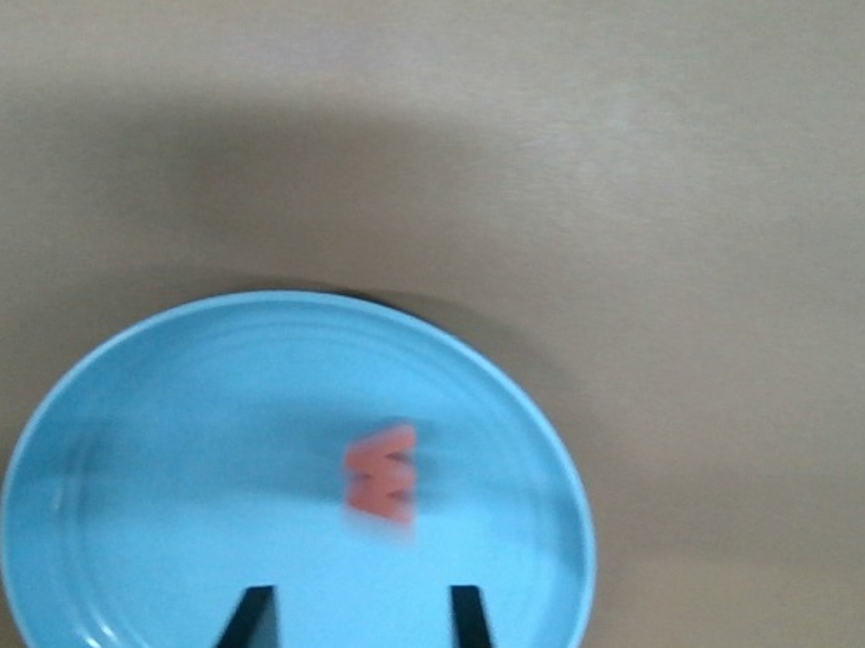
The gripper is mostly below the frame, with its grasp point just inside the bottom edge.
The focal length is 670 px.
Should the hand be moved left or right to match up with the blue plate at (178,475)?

Left.

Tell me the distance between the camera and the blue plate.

23.3 centimeters.

